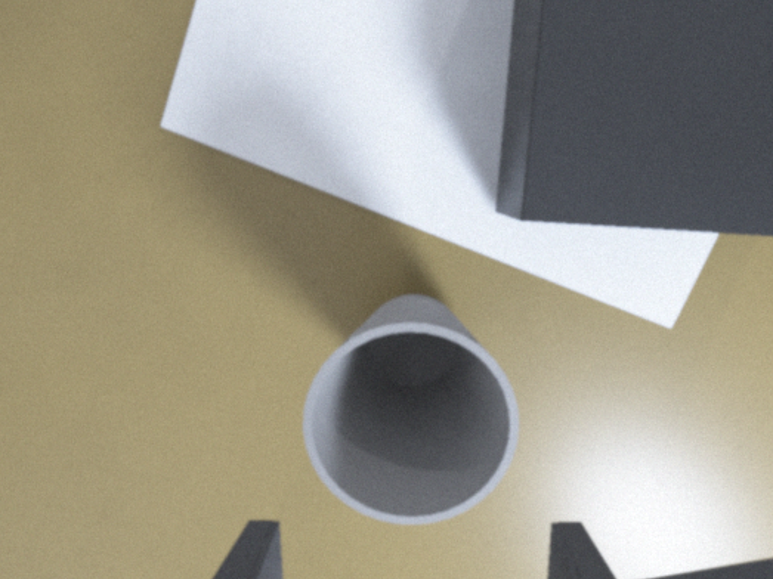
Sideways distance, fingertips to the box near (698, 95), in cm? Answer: Right by 9.9 cm
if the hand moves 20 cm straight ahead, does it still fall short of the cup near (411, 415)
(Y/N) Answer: N
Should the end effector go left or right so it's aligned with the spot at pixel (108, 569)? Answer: Left
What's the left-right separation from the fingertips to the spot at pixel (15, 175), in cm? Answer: Left by 19.8 cm
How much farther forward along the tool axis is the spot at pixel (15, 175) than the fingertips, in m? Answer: 0.177 m
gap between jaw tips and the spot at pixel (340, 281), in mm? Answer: 182 mm
